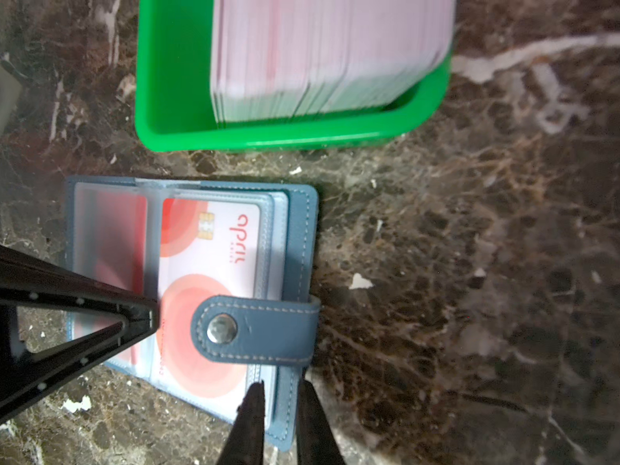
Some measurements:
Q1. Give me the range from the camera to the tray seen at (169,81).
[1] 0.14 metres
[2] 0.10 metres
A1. 2

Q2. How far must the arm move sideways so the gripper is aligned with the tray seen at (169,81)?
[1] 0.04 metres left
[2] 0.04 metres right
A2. 1

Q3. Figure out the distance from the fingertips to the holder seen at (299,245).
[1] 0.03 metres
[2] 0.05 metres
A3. 2

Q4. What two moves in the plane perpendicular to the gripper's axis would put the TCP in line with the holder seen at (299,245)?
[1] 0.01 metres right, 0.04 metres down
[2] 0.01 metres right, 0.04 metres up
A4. 2

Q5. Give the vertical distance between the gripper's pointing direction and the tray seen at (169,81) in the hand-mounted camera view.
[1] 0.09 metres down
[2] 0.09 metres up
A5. 2

